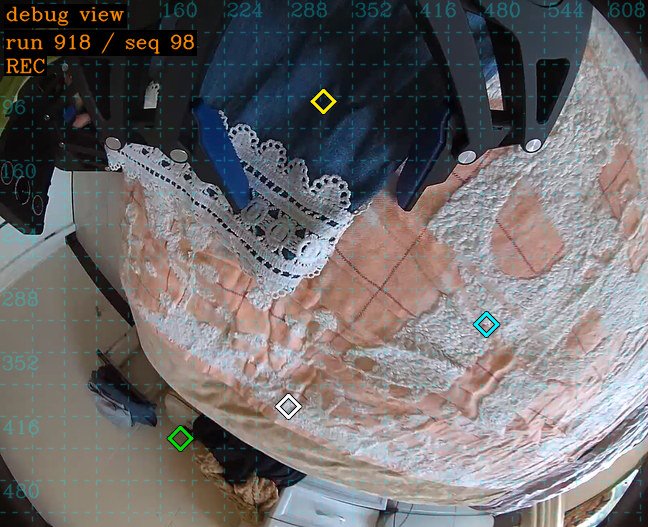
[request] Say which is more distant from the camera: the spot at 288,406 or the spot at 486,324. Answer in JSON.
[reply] {"result": "spot at 288,406"}
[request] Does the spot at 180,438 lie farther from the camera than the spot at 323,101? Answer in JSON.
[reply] {"result": true}
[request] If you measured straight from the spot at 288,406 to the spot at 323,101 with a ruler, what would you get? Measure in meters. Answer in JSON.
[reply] {"result_m": 0.262}
